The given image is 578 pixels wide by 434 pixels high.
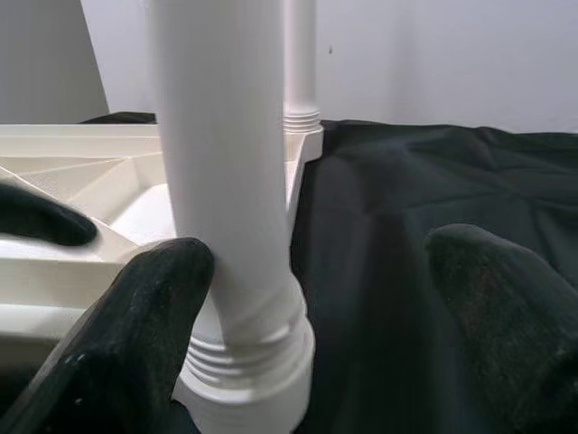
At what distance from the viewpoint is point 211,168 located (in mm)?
93

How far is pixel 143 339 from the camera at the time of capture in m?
0.060

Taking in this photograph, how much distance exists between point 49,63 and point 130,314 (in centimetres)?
100.7

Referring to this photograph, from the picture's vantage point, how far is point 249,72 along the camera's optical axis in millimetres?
89

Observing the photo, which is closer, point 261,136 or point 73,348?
point 73,348

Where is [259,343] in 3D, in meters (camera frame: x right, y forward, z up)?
(-0.009, 0.117, -0.041)

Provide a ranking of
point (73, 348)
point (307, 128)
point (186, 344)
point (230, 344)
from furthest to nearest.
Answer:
point (307, 128), point (230, 344), point (186, 344), point (73, 348)

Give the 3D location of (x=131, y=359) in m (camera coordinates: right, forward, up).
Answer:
(-0.025, 0.057, -0.023)

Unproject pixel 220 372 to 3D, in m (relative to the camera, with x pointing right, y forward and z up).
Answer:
(-0.022, 0.119, -0.051)

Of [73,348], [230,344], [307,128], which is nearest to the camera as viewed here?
[73,348]

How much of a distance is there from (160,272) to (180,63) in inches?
1.90

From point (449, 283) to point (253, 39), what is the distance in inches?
3.01

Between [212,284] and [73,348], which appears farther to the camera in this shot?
[212,284]

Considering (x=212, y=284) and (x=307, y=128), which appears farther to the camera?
(x=307, y=128)

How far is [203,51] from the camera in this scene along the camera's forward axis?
0.083 m

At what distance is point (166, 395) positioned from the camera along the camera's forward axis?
0.228 ft

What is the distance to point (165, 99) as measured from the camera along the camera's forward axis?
8.9 centimetres

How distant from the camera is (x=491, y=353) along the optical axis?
70 mm

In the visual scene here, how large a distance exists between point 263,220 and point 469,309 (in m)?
0.056

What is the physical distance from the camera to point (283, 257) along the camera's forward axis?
115 millimetres

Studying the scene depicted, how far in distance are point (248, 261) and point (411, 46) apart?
57.4 cm

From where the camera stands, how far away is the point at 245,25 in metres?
0.085

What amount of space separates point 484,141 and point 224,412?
52.8 centimetres
